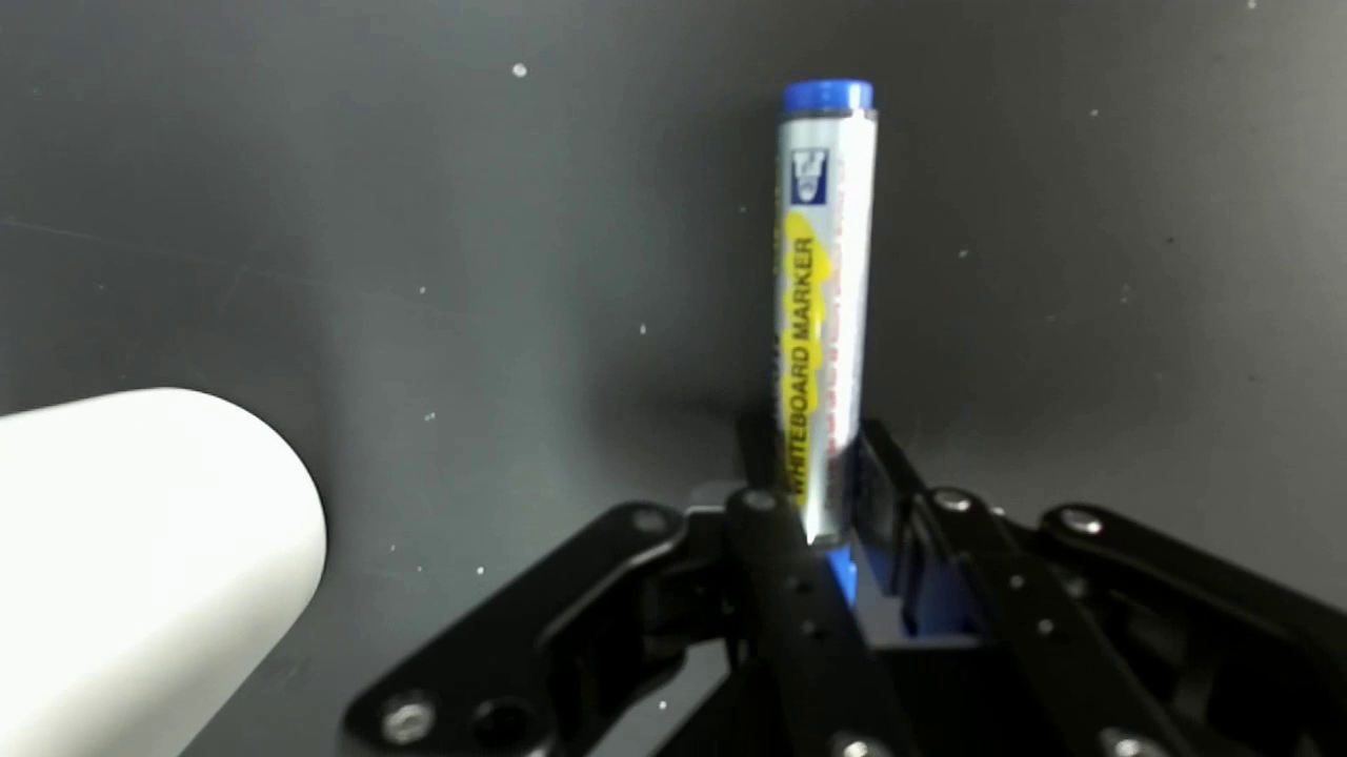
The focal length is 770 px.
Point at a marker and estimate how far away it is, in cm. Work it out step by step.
Pixel: (826, 306)
Edge pixels: (775, 309), (865, 313)
Span in pixels = √((865 − 775)² + (313 − 309)²) = 90 px
Real span ≈ 1.8 cm
Depth = focal length × real span ÷ span in pixels = 770 × 1.8 ÷ 90 = 15.4 cm
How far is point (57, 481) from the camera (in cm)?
12.8
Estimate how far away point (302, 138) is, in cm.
16.7
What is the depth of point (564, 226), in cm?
16.8
